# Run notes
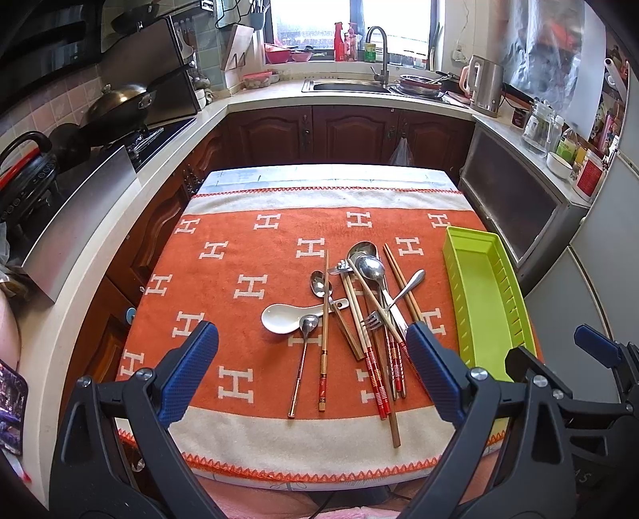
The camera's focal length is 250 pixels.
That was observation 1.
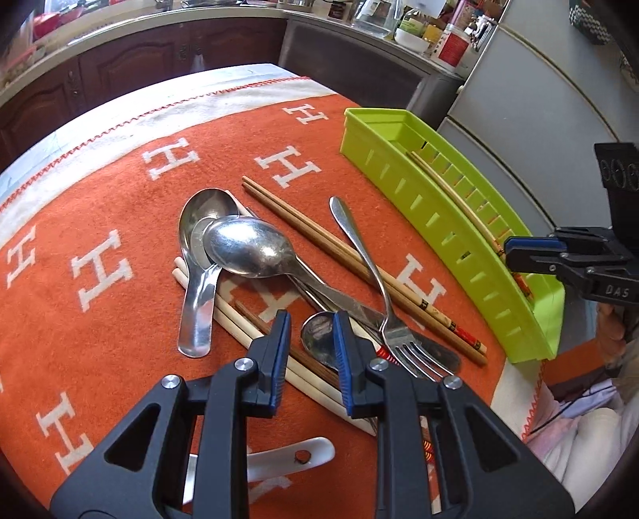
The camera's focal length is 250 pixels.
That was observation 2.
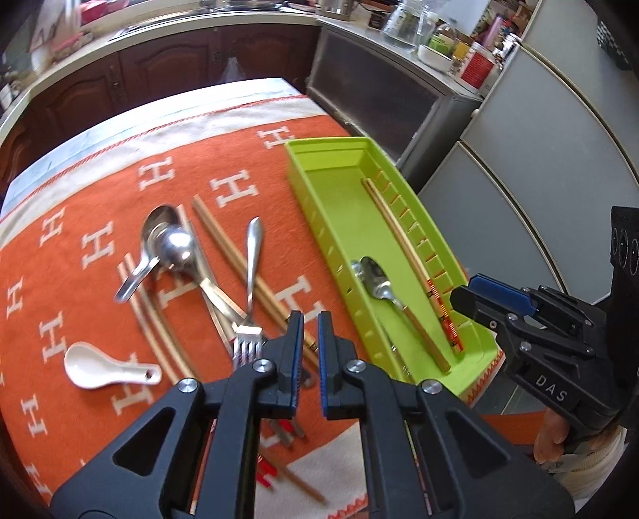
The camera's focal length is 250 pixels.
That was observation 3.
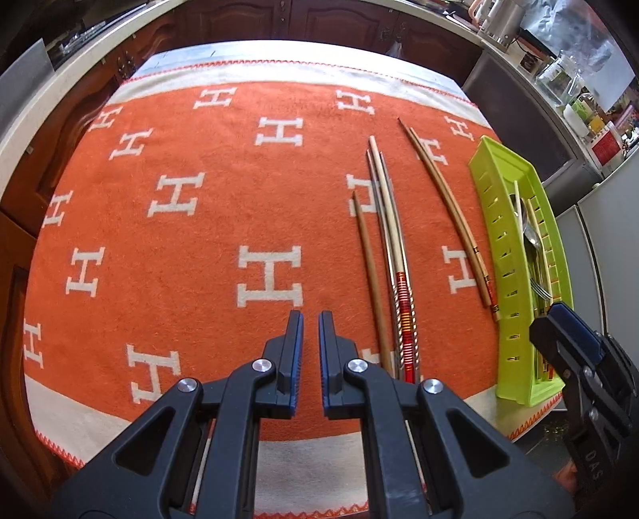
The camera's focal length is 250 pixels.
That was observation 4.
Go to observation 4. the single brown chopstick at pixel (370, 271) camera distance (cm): 18.3
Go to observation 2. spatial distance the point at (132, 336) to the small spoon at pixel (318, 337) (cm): 10.8
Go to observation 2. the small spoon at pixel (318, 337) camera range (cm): 13.0
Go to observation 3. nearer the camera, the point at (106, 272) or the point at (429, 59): point at (106, 272)
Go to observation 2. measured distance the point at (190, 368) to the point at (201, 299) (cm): 3.9
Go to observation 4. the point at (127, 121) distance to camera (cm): 21.7
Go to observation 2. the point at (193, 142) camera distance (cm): 19.9
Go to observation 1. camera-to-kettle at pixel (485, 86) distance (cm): 76.3
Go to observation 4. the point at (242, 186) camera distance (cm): 19.9
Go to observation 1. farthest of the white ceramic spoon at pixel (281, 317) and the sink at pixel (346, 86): sink
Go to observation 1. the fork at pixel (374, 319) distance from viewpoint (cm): 31.5
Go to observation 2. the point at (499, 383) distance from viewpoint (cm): 14.3
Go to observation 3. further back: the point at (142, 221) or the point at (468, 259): point at (468, 259)
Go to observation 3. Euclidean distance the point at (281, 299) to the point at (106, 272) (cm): 18.4
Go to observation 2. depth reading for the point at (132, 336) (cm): 10.6
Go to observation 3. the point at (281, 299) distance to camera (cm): 21.5
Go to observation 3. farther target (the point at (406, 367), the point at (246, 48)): point at (246, 48)
